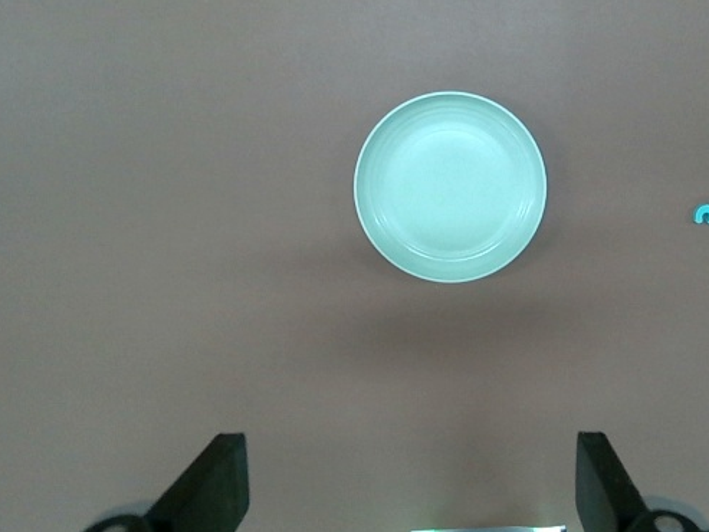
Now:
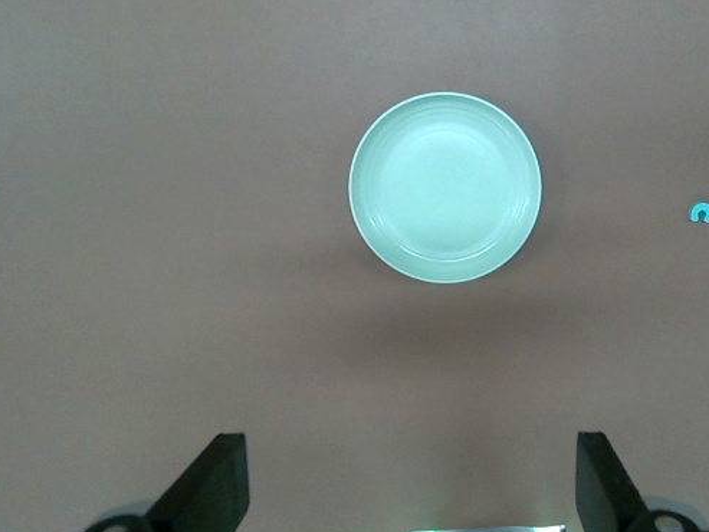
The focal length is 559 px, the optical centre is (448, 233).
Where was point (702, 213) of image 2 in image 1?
[706, 215]
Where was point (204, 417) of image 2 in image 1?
[206, 414]
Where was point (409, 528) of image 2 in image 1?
[409, 527]
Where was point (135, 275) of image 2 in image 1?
[139, 271]
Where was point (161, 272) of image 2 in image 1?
[165, 269]
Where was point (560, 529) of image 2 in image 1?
[560, 530]
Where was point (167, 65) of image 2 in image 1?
[173, 62]
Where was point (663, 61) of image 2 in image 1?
[669, 62]
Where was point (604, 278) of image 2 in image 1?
[608, 279]
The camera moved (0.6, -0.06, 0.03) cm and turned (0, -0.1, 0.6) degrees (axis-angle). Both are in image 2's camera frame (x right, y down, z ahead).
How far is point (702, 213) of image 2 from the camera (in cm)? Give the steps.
Same point in image 1: (706, 215)
Lens distortion: small
Without the rotation = (706, 215) rotated by (0, 0.1, -0.6) degrees = (707, 212)
Shift in x = 707 - 702 = 5 px, too small to triangulate
Estimated depth ≈ 59.9 cm
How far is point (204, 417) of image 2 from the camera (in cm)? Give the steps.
Same point in image 1: (206, 414)
Lens distortion: small
Without the rotation = (206, 414) rotated by (0, 0.1, -0.6) degrees = (209, 416)
Shift in x = 209 - 204 = 5 px, too small to triangulate
Estimated depth ≈ 65.1 cm
